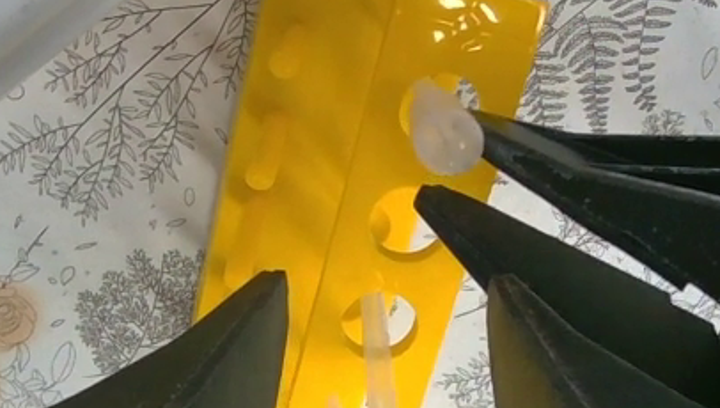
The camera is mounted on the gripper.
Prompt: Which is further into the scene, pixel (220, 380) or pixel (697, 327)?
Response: pixel (697, 327)

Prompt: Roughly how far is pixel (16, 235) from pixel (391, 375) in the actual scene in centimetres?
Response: 17.3 centimeters

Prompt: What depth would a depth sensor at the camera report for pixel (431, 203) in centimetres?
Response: 18.1 centimeters

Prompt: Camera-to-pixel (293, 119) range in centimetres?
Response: 26.9 centimeters

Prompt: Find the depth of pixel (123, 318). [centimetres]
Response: 31.7 centimeters

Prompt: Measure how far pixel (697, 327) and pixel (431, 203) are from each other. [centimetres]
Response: 6.7 centimeters

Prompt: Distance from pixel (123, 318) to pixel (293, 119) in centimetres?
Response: 11.6 centimeters

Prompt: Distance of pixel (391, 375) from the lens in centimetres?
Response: 20.9 centimeters

